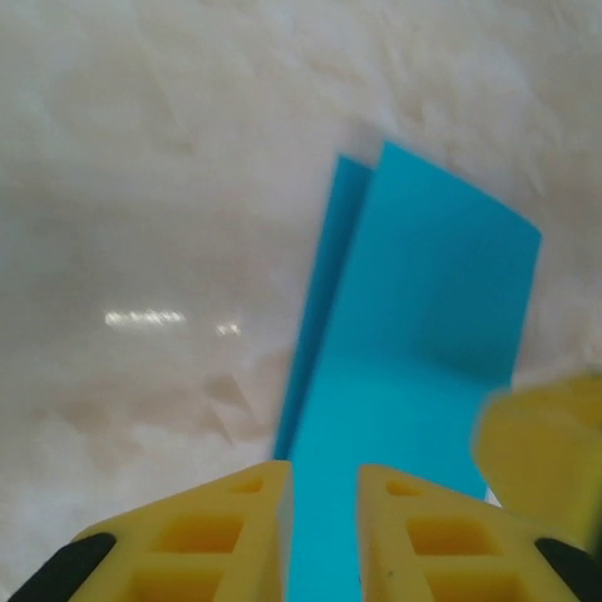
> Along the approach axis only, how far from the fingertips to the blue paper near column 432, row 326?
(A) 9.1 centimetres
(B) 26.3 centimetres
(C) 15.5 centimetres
(A) 9.1 centimetres
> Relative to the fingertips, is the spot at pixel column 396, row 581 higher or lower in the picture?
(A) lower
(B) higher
(A) lower
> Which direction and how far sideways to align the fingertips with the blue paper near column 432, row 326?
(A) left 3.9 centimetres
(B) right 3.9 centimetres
(B) right 3.9 centimetres
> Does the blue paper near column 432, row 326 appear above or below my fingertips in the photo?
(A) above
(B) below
(A) above
